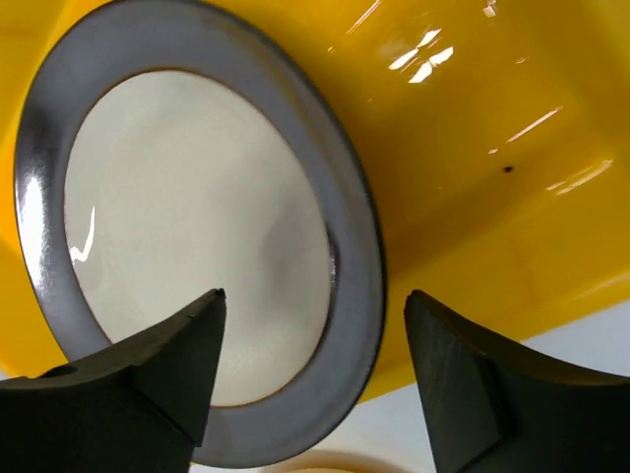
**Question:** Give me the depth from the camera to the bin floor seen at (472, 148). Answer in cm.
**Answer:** 16.6 centimeters

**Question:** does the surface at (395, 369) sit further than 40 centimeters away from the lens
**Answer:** No

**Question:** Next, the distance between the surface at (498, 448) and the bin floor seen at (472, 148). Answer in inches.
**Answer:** 4.9 inches

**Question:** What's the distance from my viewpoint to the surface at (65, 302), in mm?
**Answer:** 236 millimeters

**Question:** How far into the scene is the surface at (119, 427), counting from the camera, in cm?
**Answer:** 6.9 centimeters

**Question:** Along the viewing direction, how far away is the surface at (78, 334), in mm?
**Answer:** 234 millimeters

